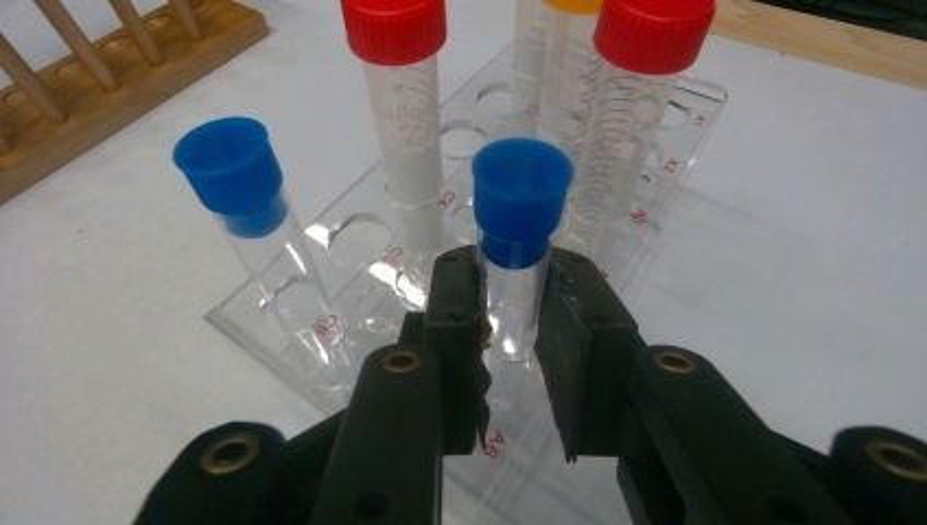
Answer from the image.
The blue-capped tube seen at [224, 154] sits 3.3 in from the camera.
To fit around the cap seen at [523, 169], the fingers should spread 0.5 in.
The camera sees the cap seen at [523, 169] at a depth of 2.6 in.
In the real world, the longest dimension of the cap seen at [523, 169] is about 0.8 in.
